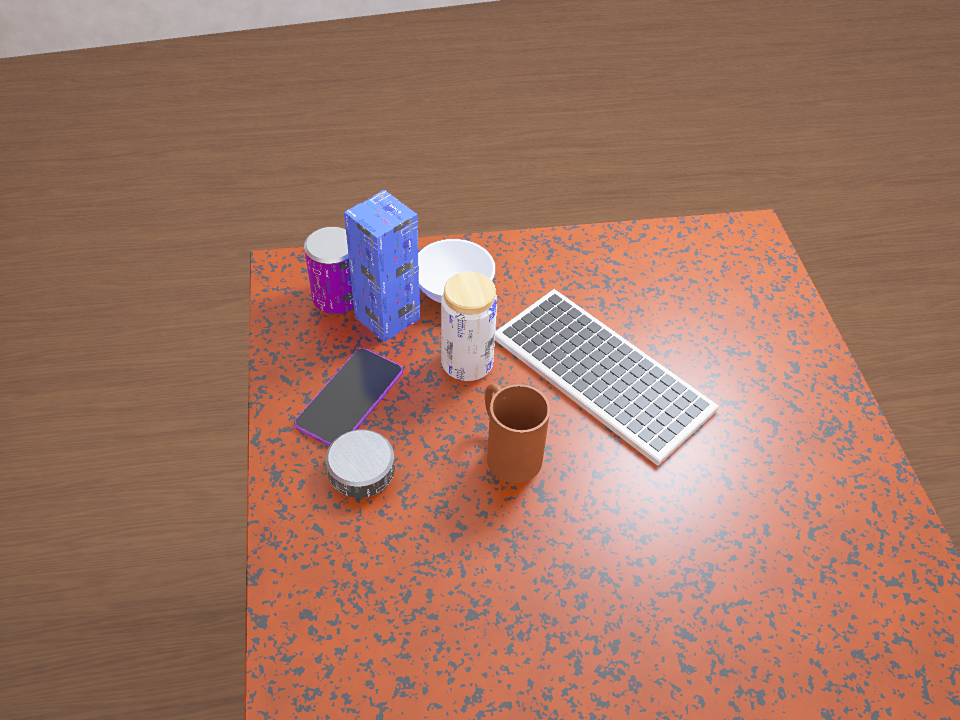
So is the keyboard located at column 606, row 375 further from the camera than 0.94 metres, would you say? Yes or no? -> yes
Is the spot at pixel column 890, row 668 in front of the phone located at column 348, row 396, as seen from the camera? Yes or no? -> yes
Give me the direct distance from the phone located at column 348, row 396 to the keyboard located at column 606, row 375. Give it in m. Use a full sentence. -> Taking depth into account, the phone located at column 348, row 396 and the keyboard located at column 606, row 375 are 0.35 metres apart.
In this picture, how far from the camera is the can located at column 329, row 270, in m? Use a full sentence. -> The can located at column 329, row 270 is at a depth of 1.26 metres.
